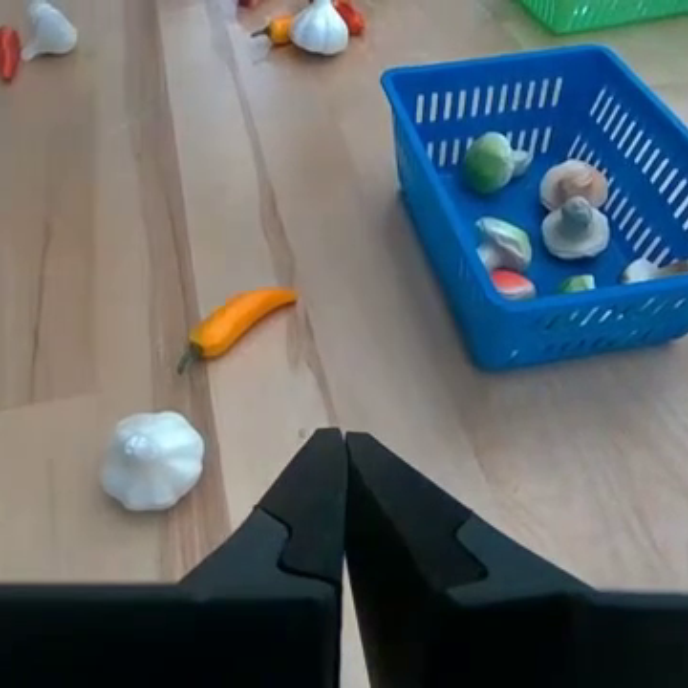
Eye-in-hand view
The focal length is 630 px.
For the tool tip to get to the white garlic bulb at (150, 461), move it 5.7 centimeters to the left, 5.3 centimeters down and 8.6 centimeters forward.
